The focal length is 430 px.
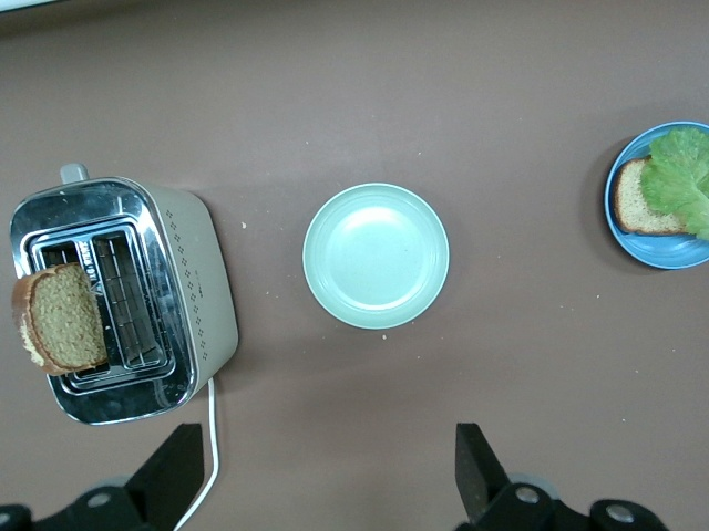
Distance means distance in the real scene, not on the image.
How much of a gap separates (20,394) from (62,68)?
468mm

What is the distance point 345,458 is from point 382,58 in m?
0.57

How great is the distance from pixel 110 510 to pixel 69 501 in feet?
2.35

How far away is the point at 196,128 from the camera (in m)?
0.59

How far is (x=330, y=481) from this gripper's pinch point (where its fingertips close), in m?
0.54

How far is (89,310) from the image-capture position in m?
0.43

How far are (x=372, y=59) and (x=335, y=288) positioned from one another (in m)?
0.32

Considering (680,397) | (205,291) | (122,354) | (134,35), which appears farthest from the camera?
(680,397)

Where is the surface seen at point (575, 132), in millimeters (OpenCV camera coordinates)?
(303, -193, 594)

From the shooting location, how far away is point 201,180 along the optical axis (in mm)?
596

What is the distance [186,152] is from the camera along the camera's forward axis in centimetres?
59.2

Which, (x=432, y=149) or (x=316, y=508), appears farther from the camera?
(x=316, y=508)

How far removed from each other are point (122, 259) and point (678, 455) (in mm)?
802

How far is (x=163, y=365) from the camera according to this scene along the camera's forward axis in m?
0.44

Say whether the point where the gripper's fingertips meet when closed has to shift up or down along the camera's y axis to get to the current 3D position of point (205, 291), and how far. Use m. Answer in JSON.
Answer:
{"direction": "up", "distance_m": 0.037}

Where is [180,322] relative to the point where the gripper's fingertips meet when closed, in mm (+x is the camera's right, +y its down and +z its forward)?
(-170, -9, 269)

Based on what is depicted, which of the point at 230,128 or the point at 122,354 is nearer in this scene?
the point at 122,354

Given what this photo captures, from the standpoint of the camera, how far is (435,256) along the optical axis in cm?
59.4

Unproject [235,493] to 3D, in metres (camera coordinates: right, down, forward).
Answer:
(-0.184, 0.336, 0.639)

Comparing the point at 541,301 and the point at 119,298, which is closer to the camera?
the point at 119,298

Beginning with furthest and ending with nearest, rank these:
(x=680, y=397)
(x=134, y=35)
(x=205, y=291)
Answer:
1. (x=680, y=397)
2. (x=134, y=35)
3. (x=205, y=291)

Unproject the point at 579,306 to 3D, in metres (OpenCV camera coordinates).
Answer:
(0.320, 0.053, 0.616)

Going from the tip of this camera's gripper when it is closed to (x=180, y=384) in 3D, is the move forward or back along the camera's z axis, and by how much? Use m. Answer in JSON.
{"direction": "forward", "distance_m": 0.275}

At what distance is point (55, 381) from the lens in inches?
17.05

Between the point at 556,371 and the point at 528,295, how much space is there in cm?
12.0

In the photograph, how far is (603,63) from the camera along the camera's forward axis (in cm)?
58.6

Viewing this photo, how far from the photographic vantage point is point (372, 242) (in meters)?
0.60
